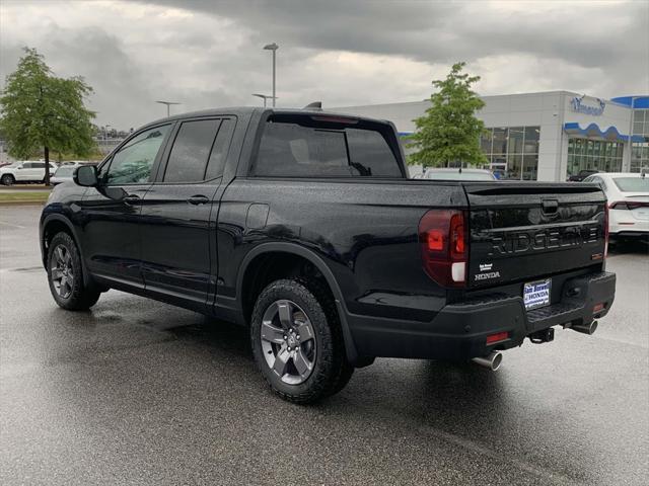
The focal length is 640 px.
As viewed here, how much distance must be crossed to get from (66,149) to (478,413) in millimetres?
36006

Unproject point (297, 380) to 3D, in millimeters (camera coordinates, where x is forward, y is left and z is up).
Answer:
(4070, 170, -870)

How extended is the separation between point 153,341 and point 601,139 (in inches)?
2253

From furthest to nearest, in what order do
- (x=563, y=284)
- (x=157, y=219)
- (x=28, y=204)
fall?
(x=28, y=204) > (x=157, y=219) > (x=563, y=284)

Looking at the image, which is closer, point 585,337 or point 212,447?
point 212,447

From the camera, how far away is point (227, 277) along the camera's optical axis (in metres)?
4.46

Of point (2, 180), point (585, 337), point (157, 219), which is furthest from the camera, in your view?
point (2, 180)

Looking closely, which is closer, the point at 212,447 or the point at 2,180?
the point at 212,447

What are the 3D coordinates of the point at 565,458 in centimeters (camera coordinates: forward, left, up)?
(342, -128, -115)

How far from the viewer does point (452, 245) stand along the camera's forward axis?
329cm

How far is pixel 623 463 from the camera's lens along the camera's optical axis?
3.38 metres

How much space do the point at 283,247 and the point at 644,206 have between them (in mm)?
10229

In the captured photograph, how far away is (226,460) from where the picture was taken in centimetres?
332

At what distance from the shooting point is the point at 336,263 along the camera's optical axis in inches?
146

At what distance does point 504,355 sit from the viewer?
5340mm

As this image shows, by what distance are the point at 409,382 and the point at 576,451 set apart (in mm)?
1351

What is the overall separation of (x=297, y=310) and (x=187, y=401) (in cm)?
93

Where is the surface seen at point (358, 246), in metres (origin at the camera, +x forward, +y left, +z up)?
(3.61, -0.19, -0.02)

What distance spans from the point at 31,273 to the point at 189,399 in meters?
5.88

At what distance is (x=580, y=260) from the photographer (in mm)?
4230

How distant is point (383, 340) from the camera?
3.58 m

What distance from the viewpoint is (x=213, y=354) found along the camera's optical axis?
520 centimetres

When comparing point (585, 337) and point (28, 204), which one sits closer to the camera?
point (585, 337)
